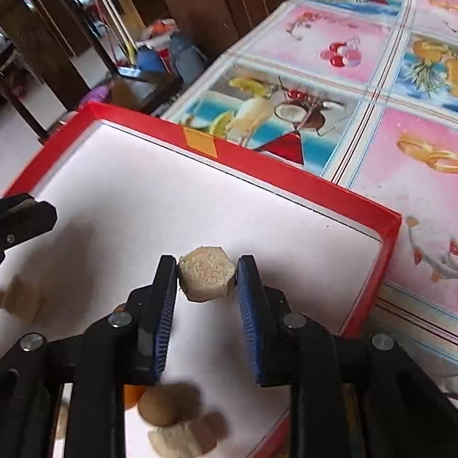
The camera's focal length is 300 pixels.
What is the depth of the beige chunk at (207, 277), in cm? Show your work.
Physical size ≈ 2.2 cm
Endpoints: (202, 247), (212, 299)
Size in the image = √((212 − 202)² + (299 − 247)²) = 53 px
Depth = focal length × physical size ÷ size in the image = 300 × 2.2 ÷ 53 = 12.5 cm
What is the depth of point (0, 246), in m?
0.117
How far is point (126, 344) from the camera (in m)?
0.072
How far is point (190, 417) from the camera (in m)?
0.111
